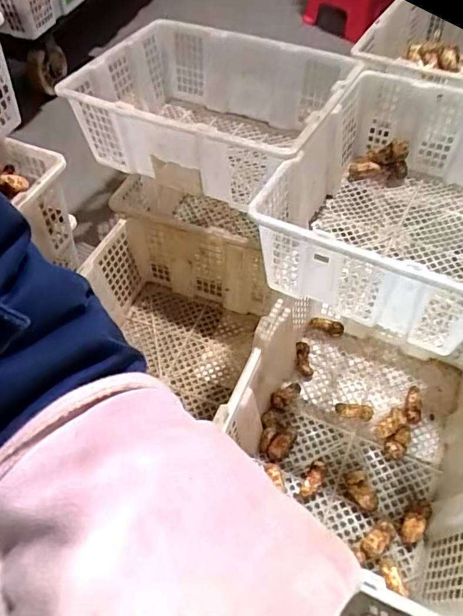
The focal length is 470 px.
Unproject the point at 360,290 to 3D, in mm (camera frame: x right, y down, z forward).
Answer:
(180, -24, 658)

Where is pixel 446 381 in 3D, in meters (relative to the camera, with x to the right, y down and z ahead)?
(0.386, 0.131, 0.844)

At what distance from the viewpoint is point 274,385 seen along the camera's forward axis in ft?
2.792

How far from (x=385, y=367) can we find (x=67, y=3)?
1.272m

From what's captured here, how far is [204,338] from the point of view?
92.5 centimetres

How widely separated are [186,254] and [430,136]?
523mm

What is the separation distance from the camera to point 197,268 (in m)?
0.929

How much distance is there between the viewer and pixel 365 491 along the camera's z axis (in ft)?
2.354

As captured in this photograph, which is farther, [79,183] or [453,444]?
[79,183]

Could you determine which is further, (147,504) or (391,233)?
(391,233)

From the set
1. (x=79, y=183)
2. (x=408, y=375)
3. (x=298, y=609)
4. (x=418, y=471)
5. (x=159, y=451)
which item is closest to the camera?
(x=298, y=609)

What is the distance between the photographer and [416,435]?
0.803 m

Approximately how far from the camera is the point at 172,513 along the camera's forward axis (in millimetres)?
167

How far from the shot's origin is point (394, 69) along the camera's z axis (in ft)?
2.938

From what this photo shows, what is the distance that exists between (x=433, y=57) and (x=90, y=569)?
1.339 m

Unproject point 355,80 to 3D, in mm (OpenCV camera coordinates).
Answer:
(225, -413, 854)

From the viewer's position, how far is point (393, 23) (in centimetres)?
108.8

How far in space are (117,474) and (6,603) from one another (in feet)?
0.199

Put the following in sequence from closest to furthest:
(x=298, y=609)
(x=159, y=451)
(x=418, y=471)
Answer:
(x=298, y=609), (x=159, y=451), (x=418, y=471)

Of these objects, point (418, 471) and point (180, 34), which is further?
point (180, 34)

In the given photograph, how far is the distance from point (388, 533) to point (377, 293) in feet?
1.162

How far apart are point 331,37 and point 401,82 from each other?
101.4cm

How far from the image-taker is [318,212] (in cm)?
88.4
